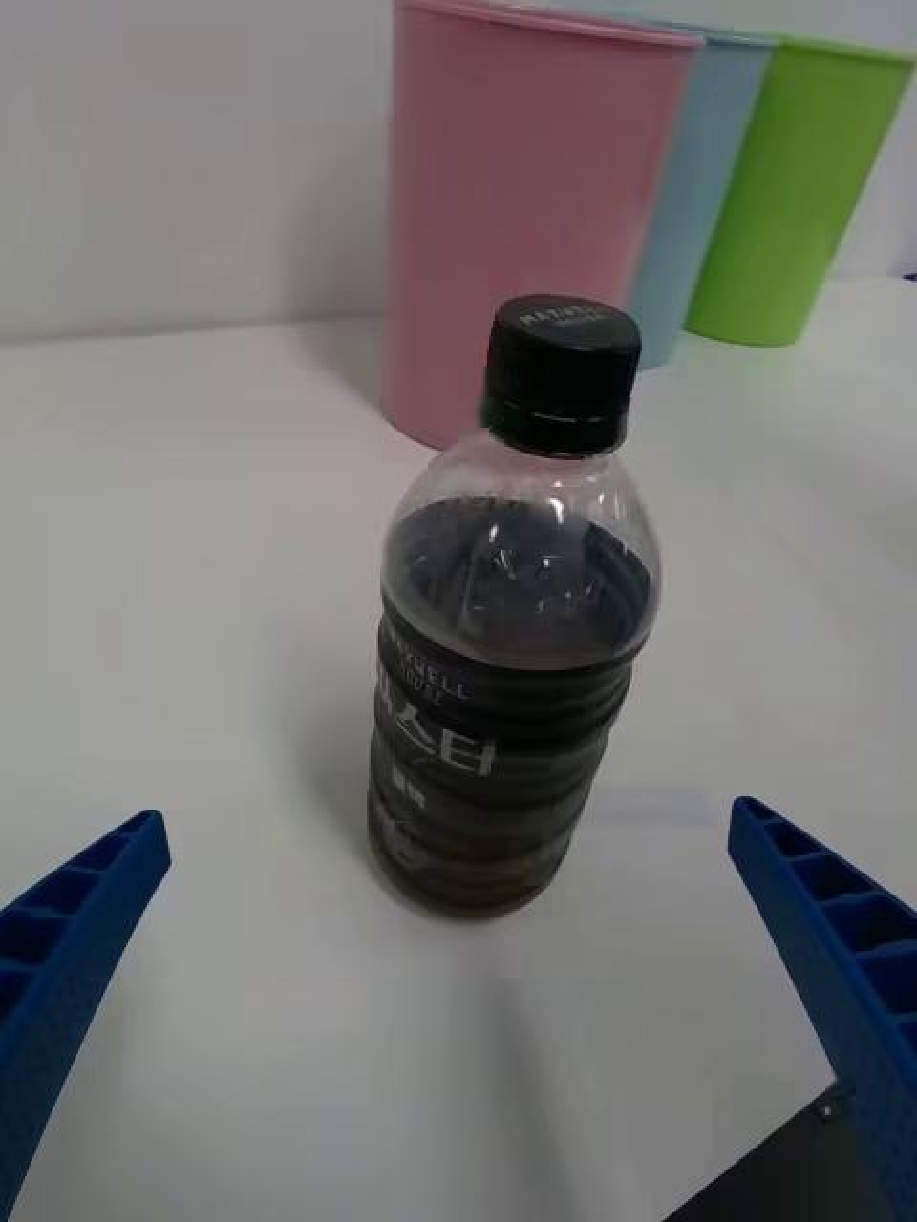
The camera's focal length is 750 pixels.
Question: the bottle, width
[cm] Return JSON.
Answer: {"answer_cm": 6.4}

Question: Distance of the light blue bin @ (721, 96) from the lens in cm? Return JSON.
Answer: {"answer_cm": 49.3}

Question: Of the two, the pink bin @ (501, 155) and the bottle, which one is farther back? Return JSON.
Answer: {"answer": "pink bin"}

